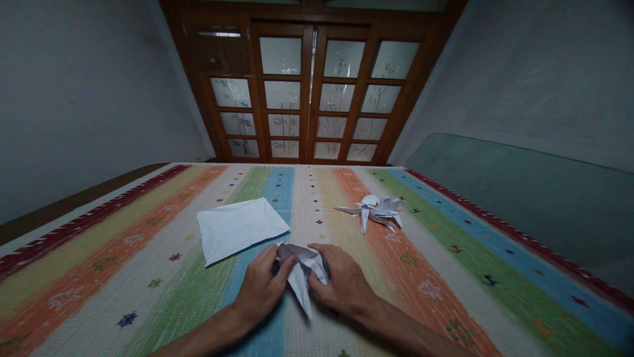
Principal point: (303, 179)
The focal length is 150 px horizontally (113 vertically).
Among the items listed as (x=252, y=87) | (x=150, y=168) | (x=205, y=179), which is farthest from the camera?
(x=252, y=87)

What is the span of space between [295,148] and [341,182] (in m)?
1.739

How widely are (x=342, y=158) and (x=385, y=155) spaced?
2.200ft

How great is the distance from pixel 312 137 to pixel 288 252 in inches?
84.27

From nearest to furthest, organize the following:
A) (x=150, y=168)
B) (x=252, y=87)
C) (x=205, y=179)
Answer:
(x=205, y=179)
(x=150, y=168)
(x=252, y=87)

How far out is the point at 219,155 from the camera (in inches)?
91.09

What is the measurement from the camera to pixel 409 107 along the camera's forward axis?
1.928 m

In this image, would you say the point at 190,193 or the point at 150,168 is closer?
the point at 190,193

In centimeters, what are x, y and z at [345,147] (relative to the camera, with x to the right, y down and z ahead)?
(63.4, -63.6, 230.6)

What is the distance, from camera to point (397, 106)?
77.08 inches

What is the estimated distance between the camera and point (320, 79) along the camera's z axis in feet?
5.510

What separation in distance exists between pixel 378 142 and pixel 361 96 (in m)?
0.874

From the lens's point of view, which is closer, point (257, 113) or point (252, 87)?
point (252, 87)

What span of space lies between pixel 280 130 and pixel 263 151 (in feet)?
1.581

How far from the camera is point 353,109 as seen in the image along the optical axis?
189.2 cm

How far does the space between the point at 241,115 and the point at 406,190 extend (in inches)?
84.89

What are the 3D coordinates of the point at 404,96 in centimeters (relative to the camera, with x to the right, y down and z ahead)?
(122.5, -132.7, 186.0)

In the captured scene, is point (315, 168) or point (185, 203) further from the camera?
point (315, 168)

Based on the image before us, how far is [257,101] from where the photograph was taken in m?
1.817

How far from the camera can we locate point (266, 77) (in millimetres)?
1648

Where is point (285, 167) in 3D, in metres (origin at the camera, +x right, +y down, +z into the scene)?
(-0.099, -0.088, 0.850)

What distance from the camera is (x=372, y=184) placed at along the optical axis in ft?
2.338

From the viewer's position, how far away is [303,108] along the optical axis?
1.904 meters
